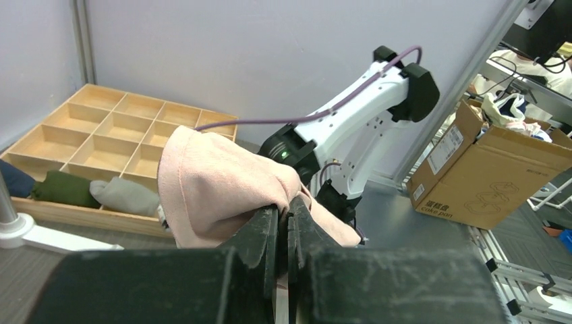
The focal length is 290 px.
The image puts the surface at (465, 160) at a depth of 73.7 centimeters.
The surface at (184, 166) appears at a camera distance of 12.3 centimeters.
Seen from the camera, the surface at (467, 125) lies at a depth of 72.4 centimeters.
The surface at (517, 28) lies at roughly 76.0 centimeters from the camera.
